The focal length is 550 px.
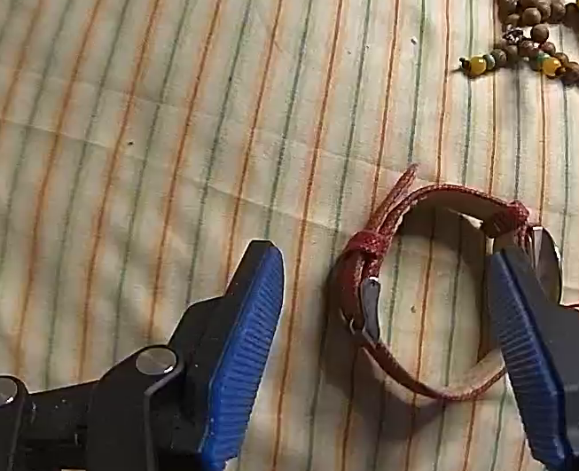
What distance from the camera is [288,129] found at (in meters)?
0.153

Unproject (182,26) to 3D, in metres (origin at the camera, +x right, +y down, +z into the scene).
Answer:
(-0.033, -0.060, 0.152)

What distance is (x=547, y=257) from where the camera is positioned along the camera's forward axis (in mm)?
142

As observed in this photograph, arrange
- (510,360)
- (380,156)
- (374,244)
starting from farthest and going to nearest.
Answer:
1. (380,156)
2. (374,244)
3. (510,360)

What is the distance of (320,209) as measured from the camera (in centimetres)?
15.2

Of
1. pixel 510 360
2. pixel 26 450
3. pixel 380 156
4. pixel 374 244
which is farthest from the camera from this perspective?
pixel 380 156

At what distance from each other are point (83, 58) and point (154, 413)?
0.111 m

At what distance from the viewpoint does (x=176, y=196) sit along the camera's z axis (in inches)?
5.80

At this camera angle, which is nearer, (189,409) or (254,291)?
(189,409)

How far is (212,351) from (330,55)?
4.08 inches

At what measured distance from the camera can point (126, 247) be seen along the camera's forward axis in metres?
0.145

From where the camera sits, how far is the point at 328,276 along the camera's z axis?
0.149 metres

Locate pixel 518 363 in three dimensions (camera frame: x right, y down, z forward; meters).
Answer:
(0.039, 0.024, 0.089)

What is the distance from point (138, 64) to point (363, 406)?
115mm

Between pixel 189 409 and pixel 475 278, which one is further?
pixel 475 278

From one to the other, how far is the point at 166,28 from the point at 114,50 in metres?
0.017

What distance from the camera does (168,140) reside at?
0.488 ft

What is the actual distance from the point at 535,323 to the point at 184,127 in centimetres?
10.6

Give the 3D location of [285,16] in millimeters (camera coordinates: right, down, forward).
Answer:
(-2, -66, 157)

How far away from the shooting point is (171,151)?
0.488ft

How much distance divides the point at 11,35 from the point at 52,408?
0.116 metres

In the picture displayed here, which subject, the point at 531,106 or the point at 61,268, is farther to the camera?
the point at 531,106

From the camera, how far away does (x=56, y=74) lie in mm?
146
